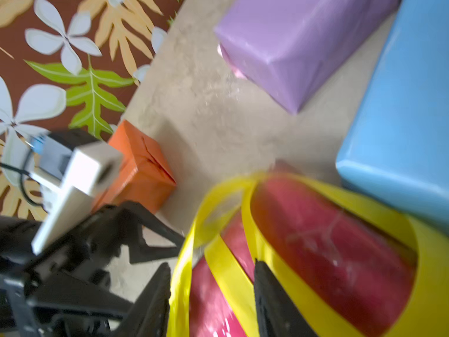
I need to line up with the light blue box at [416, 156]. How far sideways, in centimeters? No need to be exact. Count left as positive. -10
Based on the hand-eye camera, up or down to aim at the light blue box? up
